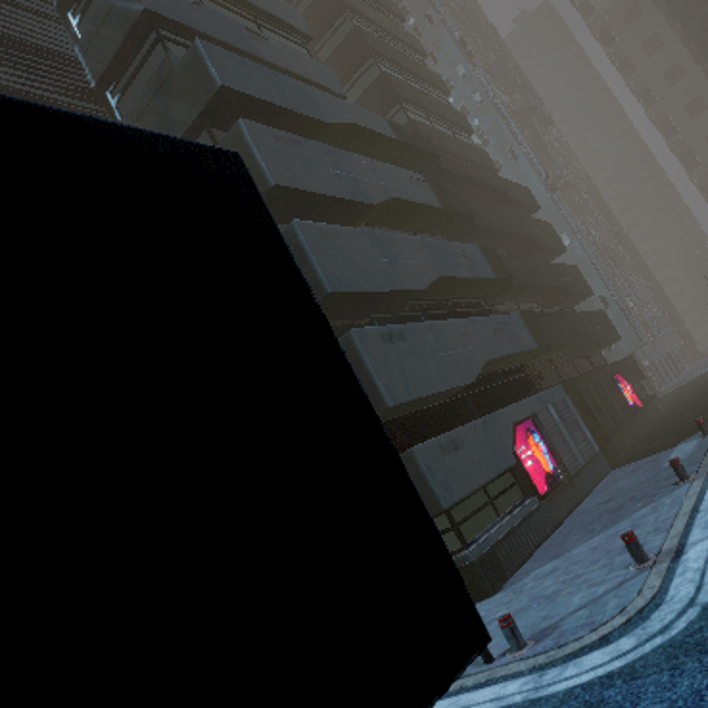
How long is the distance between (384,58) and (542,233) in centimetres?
1241

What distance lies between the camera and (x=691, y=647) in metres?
6.02

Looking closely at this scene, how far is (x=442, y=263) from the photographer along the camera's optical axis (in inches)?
772

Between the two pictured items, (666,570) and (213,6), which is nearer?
(666,570)

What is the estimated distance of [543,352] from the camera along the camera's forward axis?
2449cm

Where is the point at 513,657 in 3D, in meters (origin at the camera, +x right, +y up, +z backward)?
(2.26, -4.26, -8.33)

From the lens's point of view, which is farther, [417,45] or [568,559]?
[417,45]

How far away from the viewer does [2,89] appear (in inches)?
632

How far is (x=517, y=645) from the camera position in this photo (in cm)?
842

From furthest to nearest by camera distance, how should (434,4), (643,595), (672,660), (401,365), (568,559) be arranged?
1. (434,4)
2. (401,365)
3. (568,559)
4. (643,595)
5. (672,660)

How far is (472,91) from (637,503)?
48527 mm

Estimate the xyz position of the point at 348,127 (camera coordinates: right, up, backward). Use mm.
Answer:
(-90, 7431, -20545)

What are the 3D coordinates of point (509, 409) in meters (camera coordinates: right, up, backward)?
(4.60, -1.63, -17.57)

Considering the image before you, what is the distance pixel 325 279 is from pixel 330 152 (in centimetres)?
555

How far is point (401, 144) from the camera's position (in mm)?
23104

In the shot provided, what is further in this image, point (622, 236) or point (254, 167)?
point (622, 236)

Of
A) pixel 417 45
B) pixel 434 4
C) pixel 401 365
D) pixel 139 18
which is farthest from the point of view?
pixel 434 4

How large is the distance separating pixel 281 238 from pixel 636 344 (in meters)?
51.4

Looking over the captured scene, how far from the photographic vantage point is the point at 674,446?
61.5 ft

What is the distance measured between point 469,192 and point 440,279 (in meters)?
12.6

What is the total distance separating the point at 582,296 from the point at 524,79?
52692mm

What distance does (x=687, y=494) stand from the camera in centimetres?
1211

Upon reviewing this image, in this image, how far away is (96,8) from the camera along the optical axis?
18.9 m
